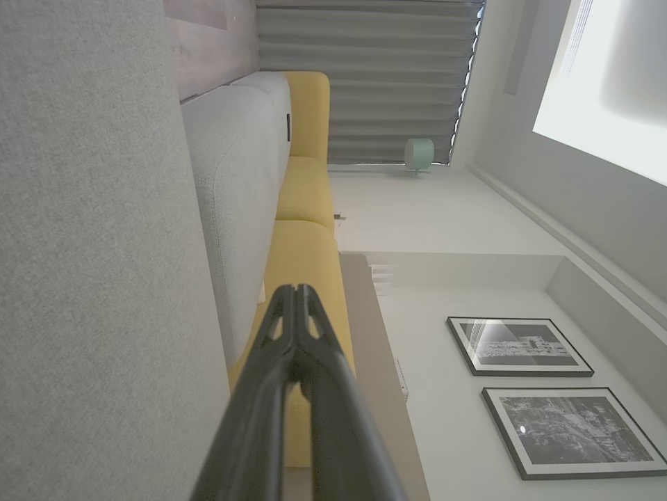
Q1. Of the two, point (556, 29) and point (566, 367), which is closest to the camera?
A1. Point (566, 367).

Q2. Is the gap between the camera and point (272, 87) smaller than 1 metre? Write 1 for yes and 0 for no.
A2. 0

Q3. Point (456, 195) — depth? Round it.
A3. Approximately 3.2 metres.

